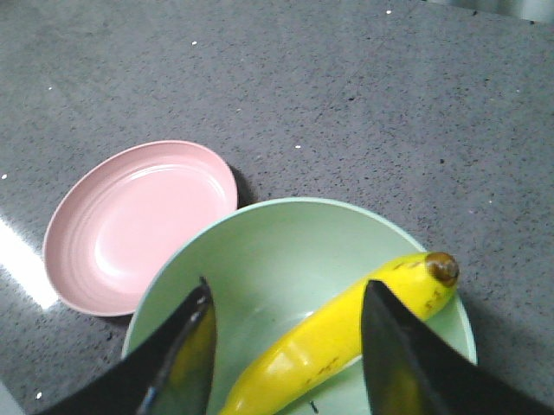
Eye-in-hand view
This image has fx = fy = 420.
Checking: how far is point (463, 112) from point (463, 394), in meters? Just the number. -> 0.411
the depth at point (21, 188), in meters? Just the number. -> 0.509
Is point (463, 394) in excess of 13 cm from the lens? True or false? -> false
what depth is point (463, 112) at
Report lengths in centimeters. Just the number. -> 42.6
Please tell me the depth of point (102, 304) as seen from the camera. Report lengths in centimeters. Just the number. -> 36.8
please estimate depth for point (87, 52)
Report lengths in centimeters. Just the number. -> 66.9
